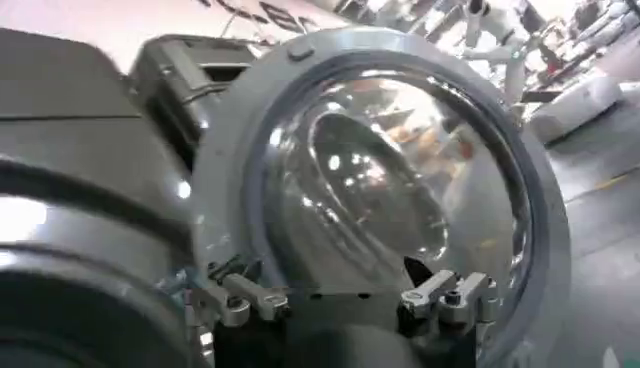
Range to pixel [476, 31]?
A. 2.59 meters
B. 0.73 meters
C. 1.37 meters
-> A. 2.59 meters
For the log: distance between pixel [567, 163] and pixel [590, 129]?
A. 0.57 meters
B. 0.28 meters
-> A. 0.57 meters
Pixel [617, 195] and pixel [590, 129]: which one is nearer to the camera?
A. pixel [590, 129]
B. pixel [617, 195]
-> B. pixel [617, 195]
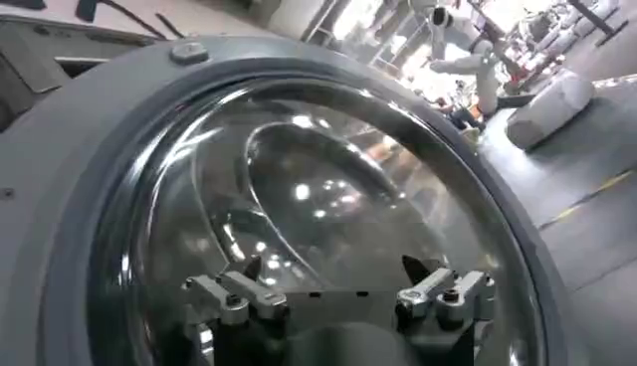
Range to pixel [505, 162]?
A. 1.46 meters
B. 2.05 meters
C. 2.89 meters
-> C. 2.89 meters
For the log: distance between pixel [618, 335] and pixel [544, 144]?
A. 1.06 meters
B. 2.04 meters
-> B. 2.04 meters
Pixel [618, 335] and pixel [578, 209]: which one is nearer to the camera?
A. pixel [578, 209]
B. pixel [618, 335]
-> B. pixel [618, 335]
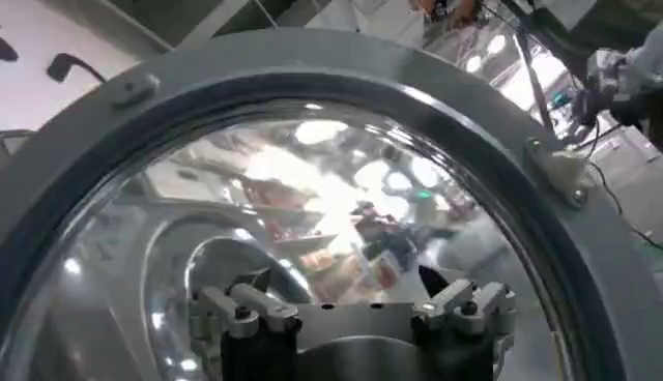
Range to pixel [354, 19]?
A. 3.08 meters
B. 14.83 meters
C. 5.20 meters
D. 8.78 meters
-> C. 5.20 meters
